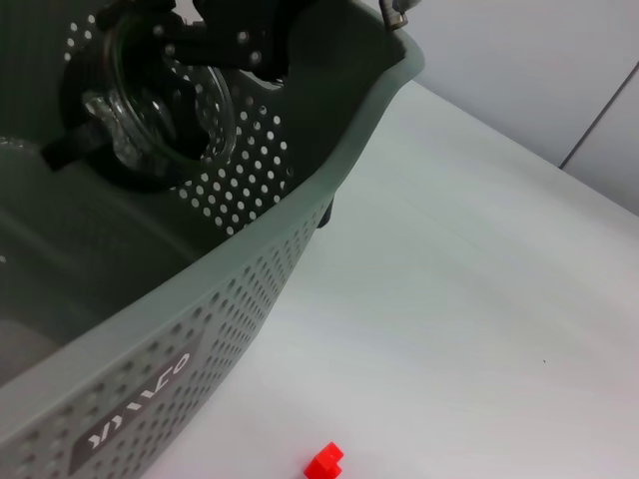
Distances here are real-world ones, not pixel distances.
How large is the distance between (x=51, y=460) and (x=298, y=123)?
22.1 centimetres

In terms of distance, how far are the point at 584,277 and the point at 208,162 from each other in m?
0.413

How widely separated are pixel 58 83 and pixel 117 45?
7.8cm

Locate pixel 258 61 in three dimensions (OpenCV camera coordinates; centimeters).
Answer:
(-2.8, -9.4, 31.3)

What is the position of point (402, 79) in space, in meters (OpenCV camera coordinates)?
(0.036, -0.065, 0.241)

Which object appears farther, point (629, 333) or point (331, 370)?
point (629, 333)

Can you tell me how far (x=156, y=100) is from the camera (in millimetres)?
354

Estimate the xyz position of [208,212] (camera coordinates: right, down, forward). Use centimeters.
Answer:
(-6.6, -2.0, 38.6)

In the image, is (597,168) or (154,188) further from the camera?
(597,168)

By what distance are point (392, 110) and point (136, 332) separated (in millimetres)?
643

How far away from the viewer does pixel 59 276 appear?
1.144 feet

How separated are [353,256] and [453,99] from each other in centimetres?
47.0

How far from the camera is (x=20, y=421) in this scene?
117mm

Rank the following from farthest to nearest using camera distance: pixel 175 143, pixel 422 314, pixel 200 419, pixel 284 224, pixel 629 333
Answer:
pixel 629 333
pixel 422 314
pixel 175 143
pixel 200 419
pixel 284 224

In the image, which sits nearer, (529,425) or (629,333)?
(529,425)

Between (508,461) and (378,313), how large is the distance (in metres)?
0.126

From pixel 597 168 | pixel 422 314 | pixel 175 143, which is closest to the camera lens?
pixel 175 143

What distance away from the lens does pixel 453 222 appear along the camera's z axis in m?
0.587

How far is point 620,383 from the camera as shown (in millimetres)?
492

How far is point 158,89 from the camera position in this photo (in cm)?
35.3

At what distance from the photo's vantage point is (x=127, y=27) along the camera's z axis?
0.334 metres

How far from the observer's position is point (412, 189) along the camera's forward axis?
60.6 cm

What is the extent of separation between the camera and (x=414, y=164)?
652mm
